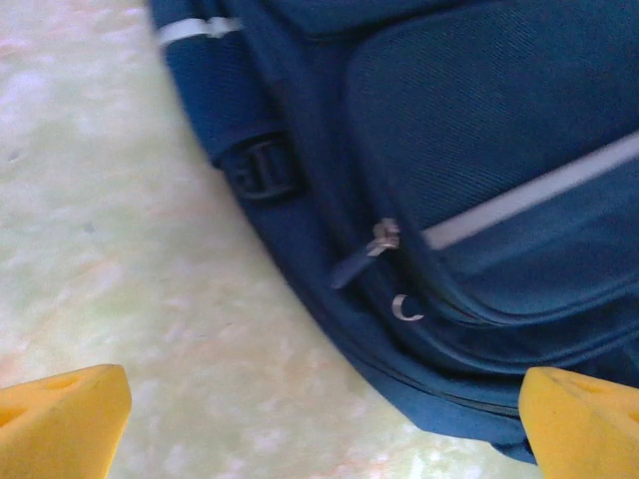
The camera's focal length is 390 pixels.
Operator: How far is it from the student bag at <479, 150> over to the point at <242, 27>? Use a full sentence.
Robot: The student bag at <479, 150> and the point at <242, 27> are 0.142 m apart.
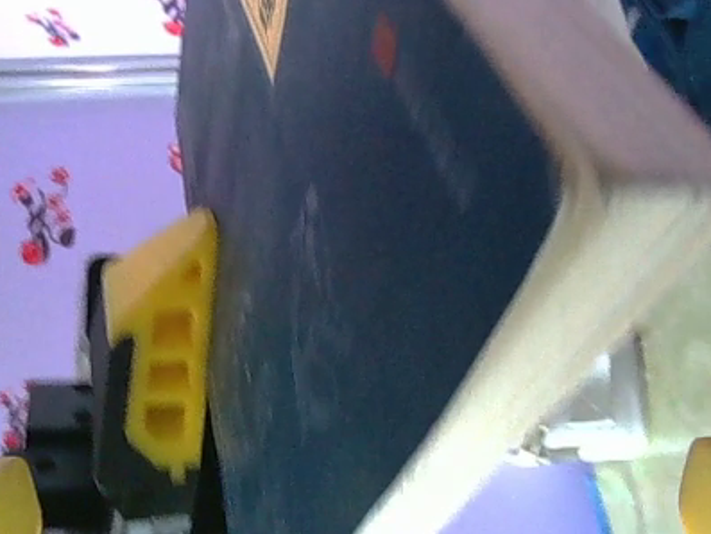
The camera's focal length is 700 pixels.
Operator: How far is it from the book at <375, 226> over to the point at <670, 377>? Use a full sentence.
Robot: The book at <375, 226> and the point at <670, 377> are 0.482 m apart.
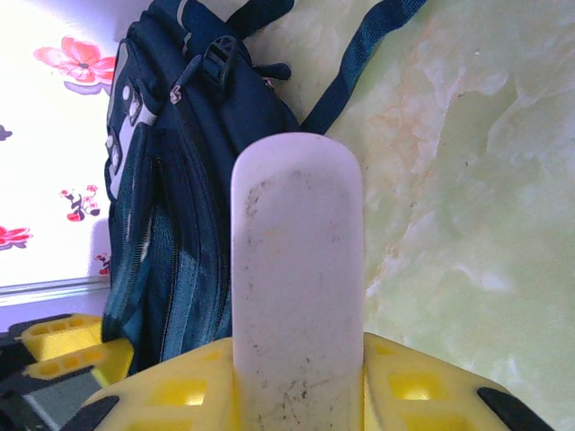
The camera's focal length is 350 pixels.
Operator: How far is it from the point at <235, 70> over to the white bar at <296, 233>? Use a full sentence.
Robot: The point at <235, 70> and the white bar at <296, 233> are 0.226 m apart.
